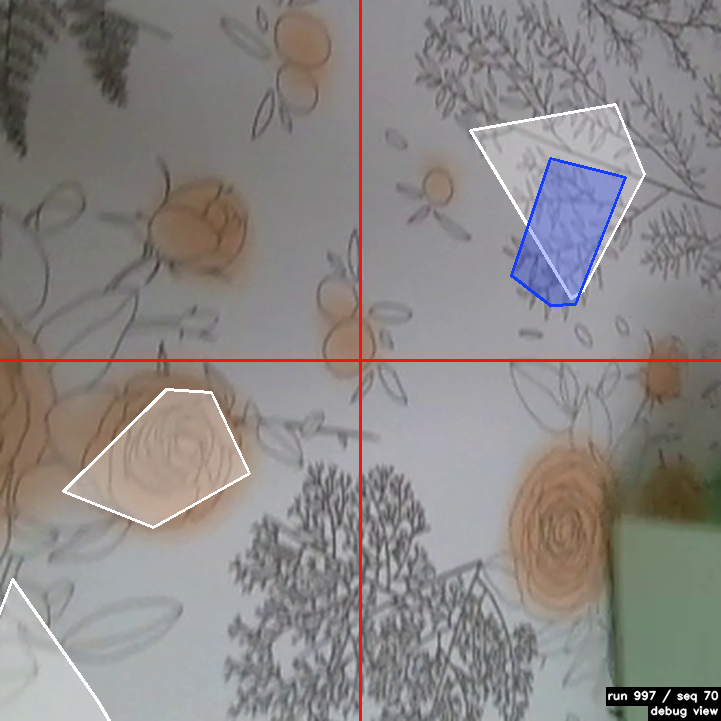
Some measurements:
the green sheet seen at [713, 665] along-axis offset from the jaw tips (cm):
6.9
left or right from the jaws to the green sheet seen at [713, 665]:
right
